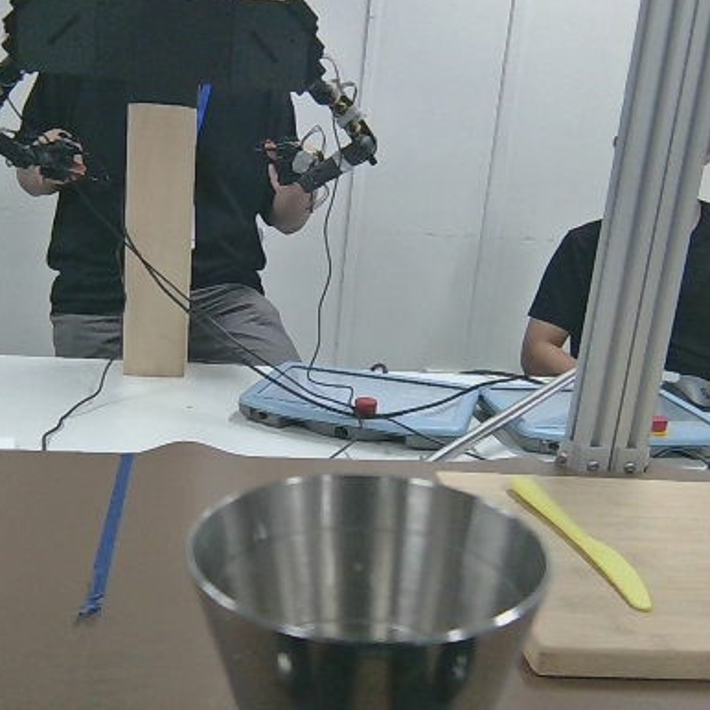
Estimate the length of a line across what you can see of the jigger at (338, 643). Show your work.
Real size: about 3.8 cm
Edges: (217, 643), (521, 643)
Size in pixels = 521 - 217 = 304 px
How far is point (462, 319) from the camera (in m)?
2.700
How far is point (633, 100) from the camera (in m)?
0.635
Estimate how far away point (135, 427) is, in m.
1.071
